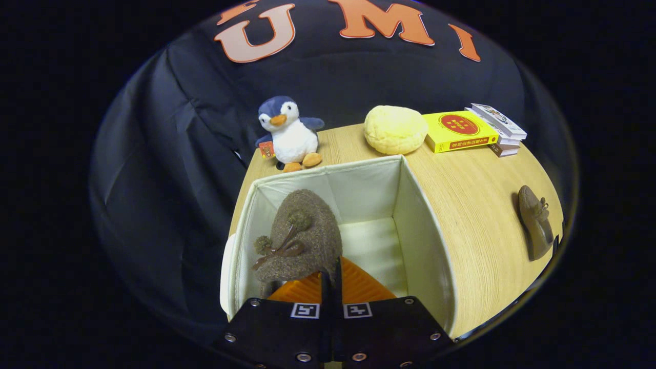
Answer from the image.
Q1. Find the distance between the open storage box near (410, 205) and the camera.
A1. approx. 18.4 cm

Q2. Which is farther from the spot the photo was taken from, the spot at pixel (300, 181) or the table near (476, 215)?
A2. the table near (476, 215)

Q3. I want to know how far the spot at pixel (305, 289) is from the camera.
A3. approx. 9.0 cm

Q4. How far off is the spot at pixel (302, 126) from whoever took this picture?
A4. approx. 39.3 cm

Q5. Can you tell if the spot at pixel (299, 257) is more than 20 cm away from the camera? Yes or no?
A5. no

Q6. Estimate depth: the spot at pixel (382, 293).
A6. approx. 8.2 cm

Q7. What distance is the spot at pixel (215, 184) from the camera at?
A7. approx. 72.3 cm

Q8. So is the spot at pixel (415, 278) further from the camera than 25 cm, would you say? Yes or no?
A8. no

